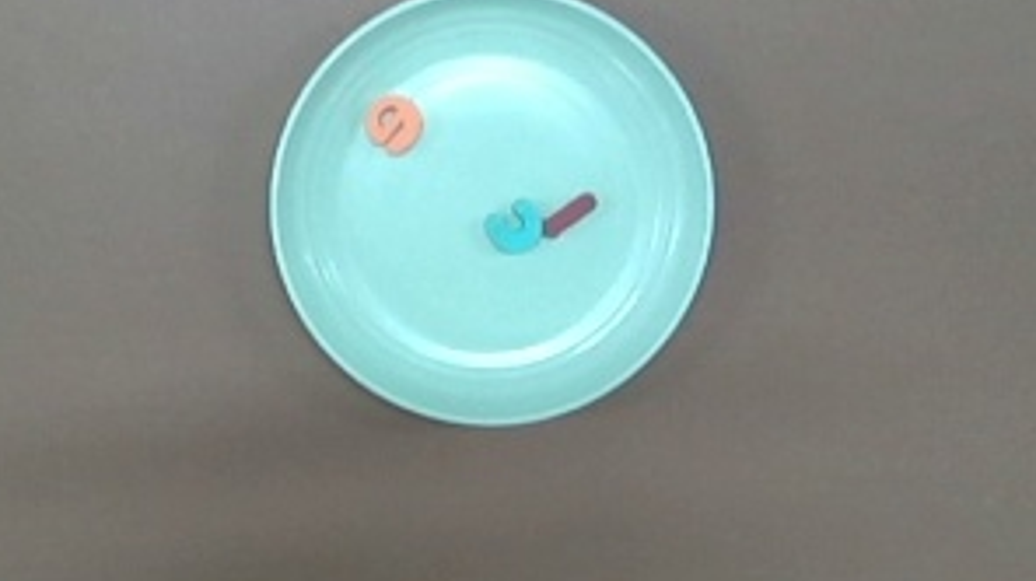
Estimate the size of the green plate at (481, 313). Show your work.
Physical span ≈ 19.6 cm
Opposite edges: (336, 360), (645, 51)
Span in the image = √((645 - 336)² + (360 - 51)²) = 437 px
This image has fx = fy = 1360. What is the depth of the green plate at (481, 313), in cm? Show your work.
Distance = focal length × physical span / span in the image = 1360 × 19.6 / 437 = 61.0 cm
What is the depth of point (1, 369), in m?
0.628
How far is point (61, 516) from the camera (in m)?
0.636
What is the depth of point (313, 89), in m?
0.599
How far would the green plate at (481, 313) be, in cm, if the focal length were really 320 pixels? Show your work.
Distance = focal length × physical span / span in the image = 320 × 19.6 / 437 = 14.4 cm
